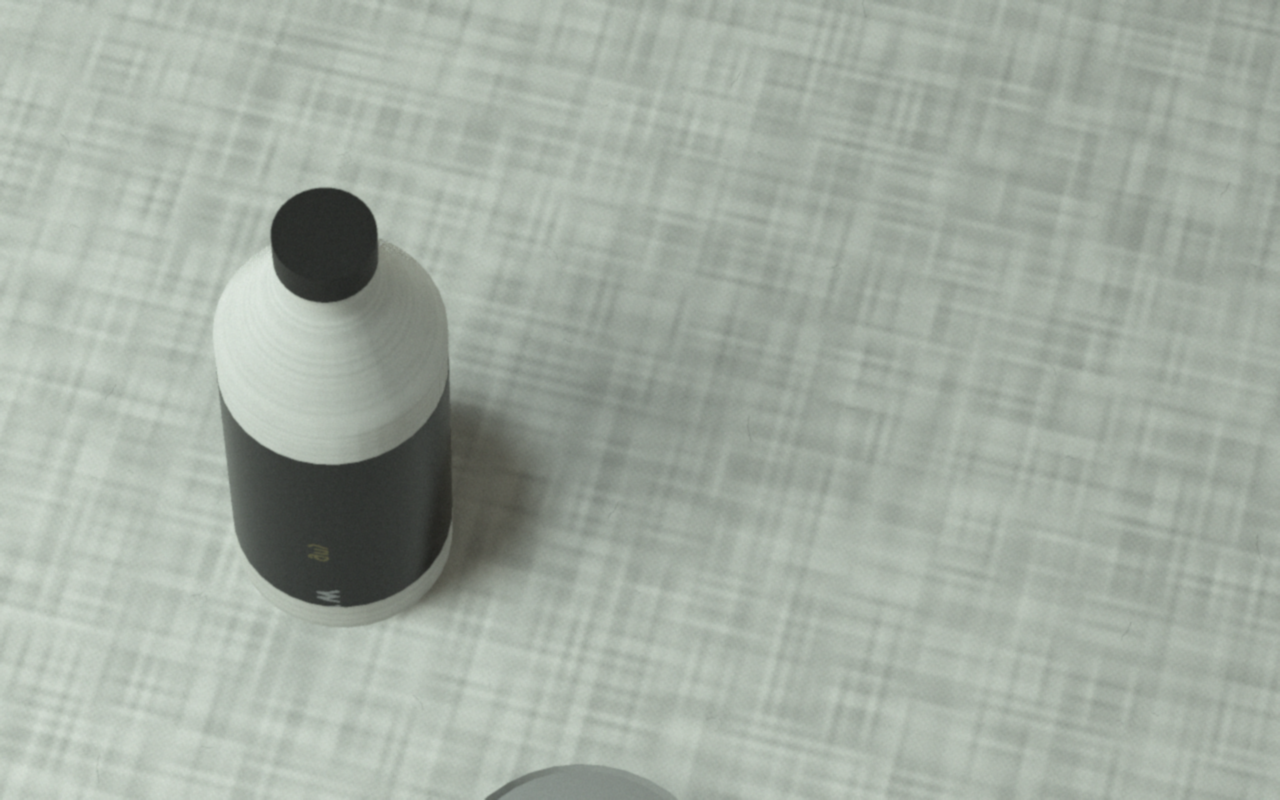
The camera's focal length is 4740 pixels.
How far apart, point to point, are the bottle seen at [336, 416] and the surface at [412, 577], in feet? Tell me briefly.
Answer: Estimated: 0.4ft.
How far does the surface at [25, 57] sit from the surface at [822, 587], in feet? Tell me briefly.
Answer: Approximately 1.1ft.
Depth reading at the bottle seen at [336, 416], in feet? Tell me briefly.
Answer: Roughly 4.4ft from the viewpoint.
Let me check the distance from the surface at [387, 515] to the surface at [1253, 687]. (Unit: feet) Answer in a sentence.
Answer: It comes to 0.9ft.
